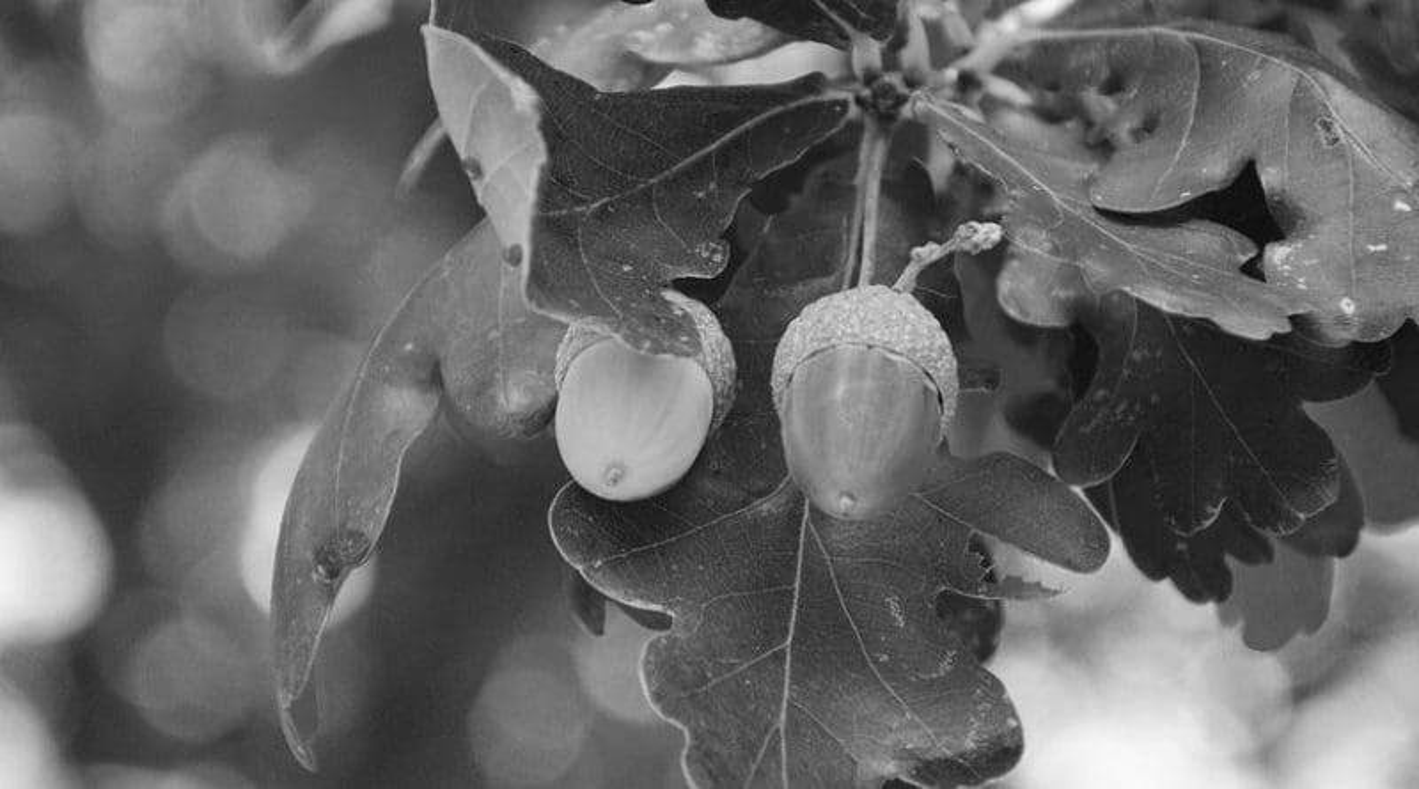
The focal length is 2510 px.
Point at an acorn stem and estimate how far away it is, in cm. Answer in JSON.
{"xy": [868, 201], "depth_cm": 27.8}
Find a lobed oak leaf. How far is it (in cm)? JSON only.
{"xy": [384, 426], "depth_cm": 28.0}
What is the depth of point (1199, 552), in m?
0.311
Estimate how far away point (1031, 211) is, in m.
0.264
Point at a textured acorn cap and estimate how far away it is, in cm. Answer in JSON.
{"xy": [870, 330], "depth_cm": 25.1}
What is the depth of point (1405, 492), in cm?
32.5
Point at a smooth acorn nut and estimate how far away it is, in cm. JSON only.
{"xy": [862, 399], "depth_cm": 24.6}
